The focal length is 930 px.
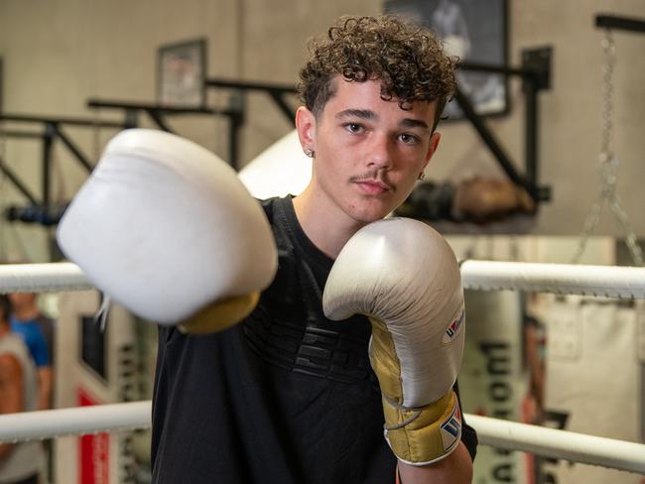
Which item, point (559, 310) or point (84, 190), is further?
point (559, 310)

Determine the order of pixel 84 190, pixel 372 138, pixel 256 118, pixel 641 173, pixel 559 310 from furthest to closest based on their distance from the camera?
pixel 256 118, pixel 641 173, pixel 559 310, pixel 372 138, pixel 84 190

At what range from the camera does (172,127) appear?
4.43m

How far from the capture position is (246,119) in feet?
13.0

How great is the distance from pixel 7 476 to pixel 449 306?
7.84 feet

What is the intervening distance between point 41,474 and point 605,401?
1.90 meters

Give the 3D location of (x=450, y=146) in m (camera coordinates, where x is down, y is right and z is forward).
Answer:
(-0.32, 0.43, 3.12)

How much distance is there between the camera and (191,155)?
755 millimetres

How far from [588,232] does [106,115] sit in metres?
3.44

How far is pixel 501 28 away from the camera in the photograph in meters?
2.88

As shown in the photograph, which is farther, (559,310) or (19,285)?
(559,310)

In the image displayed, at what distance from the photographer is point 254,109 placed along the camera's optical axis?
3.92 m

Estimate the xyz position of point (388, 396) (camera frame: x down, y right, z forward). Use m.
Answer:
(0.16, 0.07, 0.95)

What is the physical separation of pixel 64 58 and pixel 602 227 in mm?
3717

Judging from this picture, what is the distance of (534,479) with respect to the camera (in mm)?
2055

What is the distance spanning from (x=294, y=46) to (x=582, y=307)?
6.71 feet

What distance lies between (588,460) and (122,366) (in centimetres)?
174

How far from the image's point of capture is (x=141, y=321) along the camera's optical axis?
268 cm

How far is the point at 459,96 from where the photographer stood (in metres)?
2.54

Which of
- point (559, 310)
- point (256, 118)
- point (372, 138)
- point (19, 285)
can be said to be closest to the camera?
point (372, 138)

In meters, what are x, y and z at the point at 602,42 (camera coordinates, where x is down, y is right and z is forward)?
(-0.56, 0.79, 2.62)

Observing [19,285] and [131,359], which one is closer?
[19,285]

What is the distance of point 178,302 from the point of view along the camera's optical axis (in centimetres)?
73
